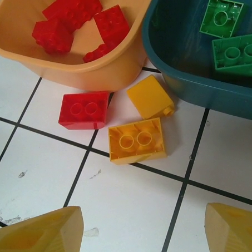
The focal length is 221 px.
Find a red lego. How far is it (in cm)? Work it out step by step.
Position in the image: (83, 110)
Endpoints: (84, 93), (84, 129)
Size in pixels = 129 - 93 = 36 px
Actual size ≈ 3.5 cm
Distance = focal length × actual size / size in pixels = 221 × 3.5 / 36 = 21.5 cm
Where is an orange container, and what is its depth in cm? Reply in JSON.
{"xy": [88, 75], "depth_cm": 18.2}
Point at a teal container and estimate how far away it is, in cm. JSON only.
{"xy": [221, 94], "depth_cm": 14.8}
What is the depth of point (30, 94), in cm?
26.4
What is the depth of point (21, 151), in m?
0.241
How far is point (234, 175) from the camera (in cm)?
18.2
